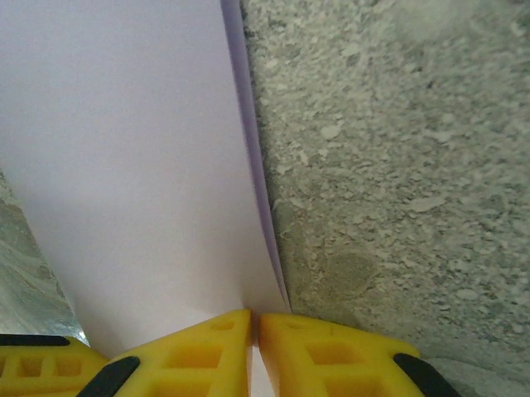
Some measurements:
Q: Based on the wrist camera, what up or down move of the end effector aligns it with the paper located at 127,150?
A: The up/down move of the end effector in its own frame that lines it up with the paper located at 127,150 is 46 millimeters up.
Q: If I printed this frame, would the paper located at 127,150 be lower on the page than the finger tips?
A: No.
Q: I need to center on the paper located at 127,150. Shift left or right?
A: To bring the tool in line with the paper located at 127,150, nudge it left.
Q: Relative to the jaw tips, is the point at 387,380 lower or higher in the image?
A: In the image, the point at 387,380 appears lower than the jaw tips.
